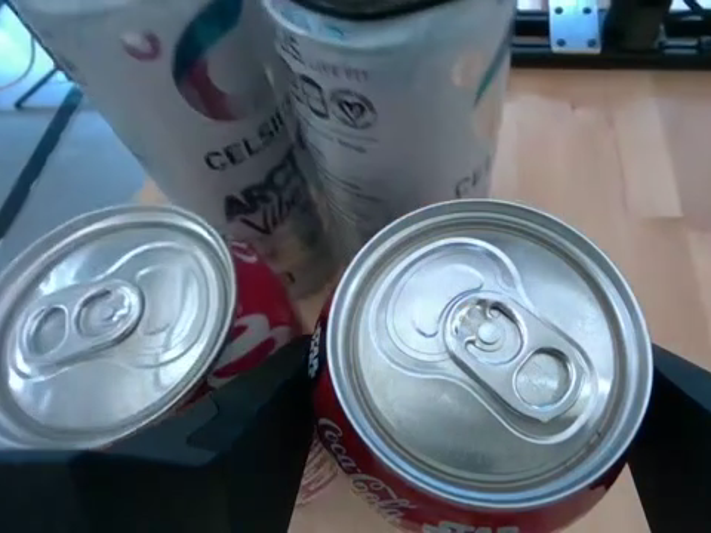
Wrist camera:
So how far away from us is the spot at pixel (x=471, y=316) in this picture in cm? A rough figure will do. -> 8cm
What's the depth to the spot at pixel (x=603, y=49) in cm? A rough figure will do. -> 47cm
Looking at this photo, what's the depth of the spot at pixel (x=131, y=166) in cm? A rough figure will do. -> 163cm
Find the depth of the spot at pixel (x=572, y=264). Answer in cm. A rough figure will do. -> 9cm
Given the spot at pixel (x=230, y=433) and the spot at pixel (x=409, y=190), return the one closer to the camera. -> the spot at pixel (x=230, y=433)
